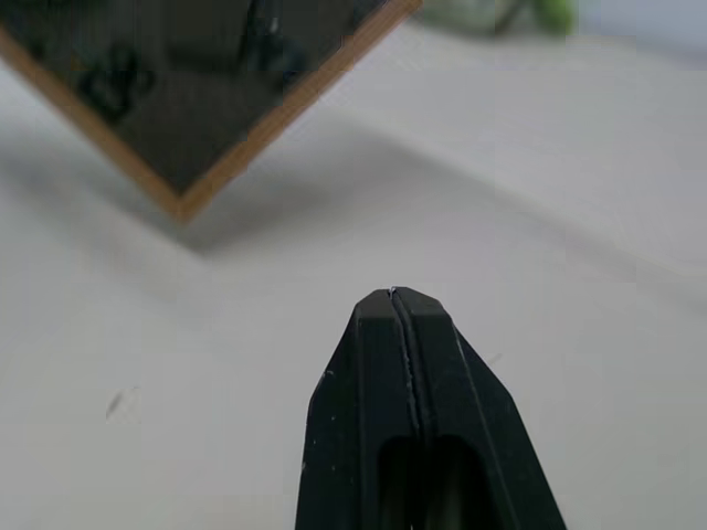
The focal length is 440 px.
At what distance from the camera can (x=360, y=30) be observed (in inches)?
7.39

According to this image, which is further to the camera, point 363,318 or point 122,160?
point 122,160

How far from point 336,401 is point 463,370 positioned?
20 millimetres

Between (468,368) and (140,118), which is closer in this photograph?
(468,368)

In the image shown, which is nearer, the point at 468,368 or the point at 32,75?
the point at 468,368

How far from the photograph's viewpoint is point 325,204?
23.8cm

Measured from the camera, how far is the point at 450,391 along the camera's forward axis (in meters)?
0.063

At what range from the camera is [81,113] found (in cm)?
19.2

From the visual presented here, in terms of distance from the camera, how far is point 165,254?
7.95 inches

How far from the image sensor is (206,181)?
199 mm

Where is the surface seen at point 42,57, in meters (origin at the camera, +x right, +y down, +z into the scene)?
(-0.133, -0.090, 0.188)

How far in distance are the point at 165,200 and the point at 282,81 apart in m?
0.076

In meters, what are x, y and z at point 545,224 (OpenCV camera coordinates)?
(0.112, -0.023, 0.245)

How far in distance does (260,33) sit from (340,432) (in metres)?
0.177

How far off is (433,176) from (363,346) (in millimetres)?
216

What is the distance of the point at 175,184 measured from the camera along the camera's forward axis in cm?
19.8

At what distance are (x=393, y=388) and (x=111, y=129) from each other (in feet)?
0.620

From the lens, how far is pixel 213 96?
0.620 ft

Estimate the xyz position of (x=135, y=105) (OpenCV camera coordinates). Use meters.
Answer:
(-0.094, -0.070, 0.191)

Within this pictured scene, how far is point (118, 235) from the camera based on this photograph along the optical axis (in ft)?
0.684
